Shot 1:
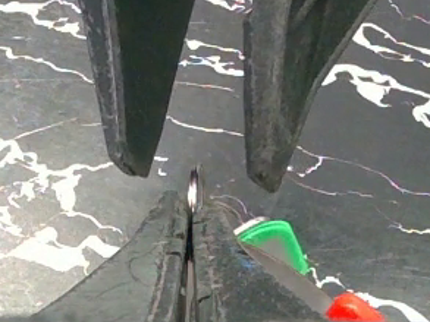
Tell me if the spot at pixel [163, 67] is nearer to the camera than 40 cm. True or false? True
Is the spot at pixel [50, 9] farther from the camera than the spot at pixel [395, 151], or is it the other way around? It would be the spot at pixel [50, 9].
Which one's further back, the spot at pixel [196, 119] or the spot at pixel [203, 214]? The spot at pixel [196, 119] is more distant.
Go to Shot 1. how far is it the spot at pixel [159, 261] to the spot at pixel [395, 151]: My estimate is 22.6 cm.
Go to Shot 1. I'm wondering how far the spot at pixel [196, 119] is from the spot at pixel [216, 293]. approx 22.7 cm
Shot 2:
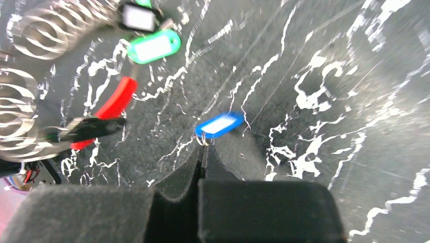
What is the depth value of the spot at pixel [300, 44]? Looks like 16.6 cm.
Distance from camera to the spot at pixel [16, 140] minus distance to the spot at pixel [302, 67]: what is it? My estimate is -5.1 cm.
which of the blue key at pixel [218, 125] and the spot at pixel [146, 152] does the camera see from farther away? That would be the spot at pixel [146, 152].
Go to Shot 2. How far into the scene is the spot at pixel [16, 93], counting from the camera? I'd estimate 11.7 cm.
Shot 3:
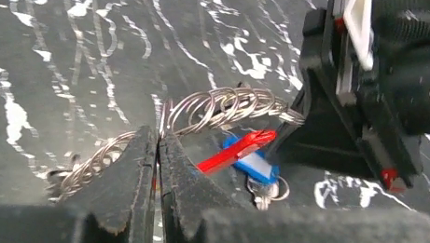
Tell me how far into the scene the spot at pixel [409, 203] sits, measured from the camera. Maybe 34.7 cm.
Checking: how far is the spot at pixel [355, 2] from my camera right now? Its depth is about 18.5 cm.
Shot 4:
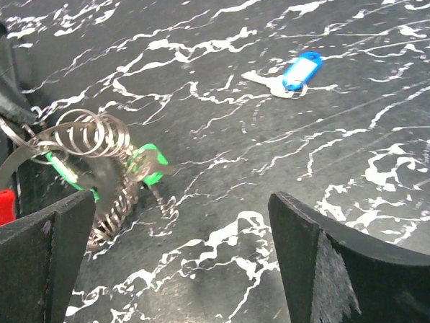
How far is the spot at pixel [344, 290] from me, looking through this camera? That's 7.8 cm.
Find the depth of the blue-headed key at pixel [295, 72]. About 30.2 cm.
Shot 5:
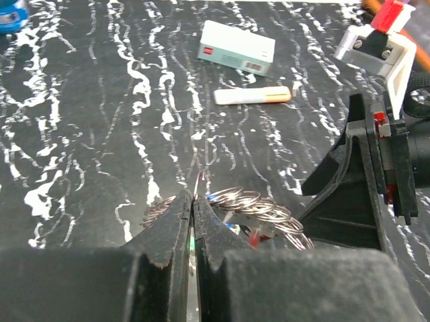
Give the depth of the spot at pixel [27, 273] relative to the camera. Its depth is about 3.0 cm.
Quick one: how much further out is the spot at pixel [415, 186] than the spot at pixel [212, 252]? 15.6 cm more distance.
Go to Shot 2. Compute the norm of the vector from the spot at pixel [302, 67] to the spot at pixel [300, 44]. Approximately 1.8 cm.
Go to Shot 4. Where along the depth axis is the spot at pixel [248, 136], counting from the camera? The depth is 29.0 cm.
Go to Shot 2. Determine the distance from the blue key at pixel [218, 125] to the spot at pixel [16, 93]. I'd say 12.8 cm.
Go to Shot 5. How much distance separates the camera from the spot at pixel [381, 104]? Looks like 22.4 cm.
